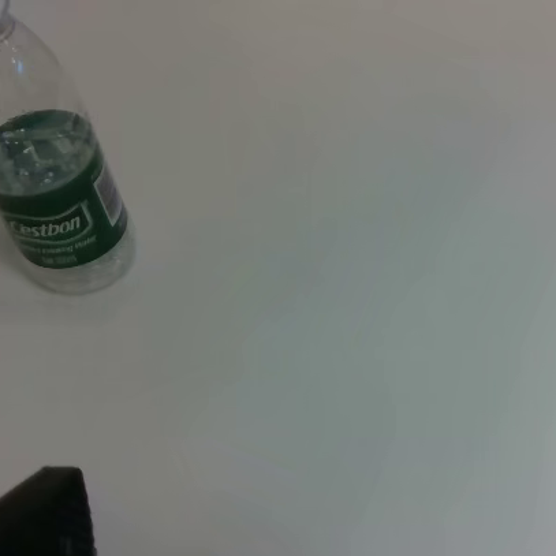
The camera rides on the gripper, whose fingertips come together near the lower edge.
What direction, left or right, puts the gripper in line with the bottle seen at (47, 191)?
Hmm, left.

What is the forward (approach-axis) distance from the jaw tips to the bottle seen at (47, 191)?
26.0 centimeters.

